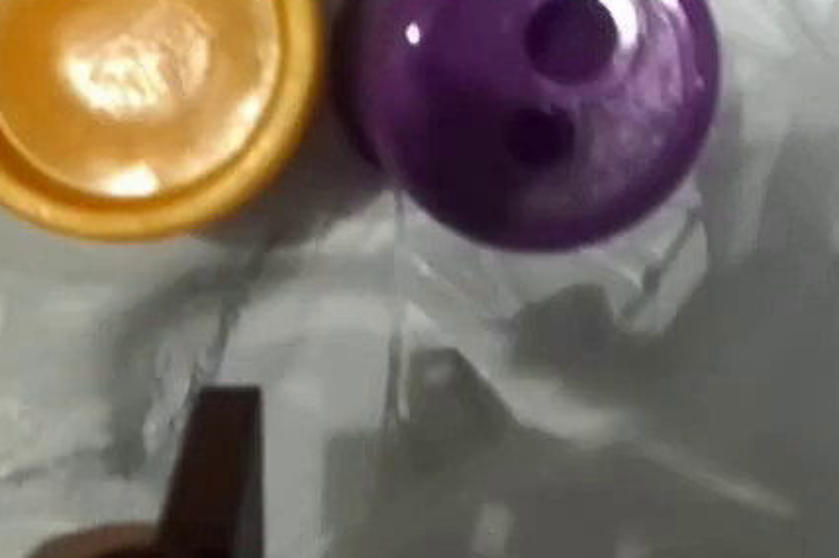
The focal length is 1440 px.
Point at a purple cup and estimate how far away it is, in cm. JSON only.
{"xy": [524, 28], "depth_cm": 17.6}
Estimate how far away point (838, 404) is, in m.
0.240
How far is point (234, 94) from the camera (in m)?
0.180
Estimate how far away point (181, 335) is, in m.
0.240
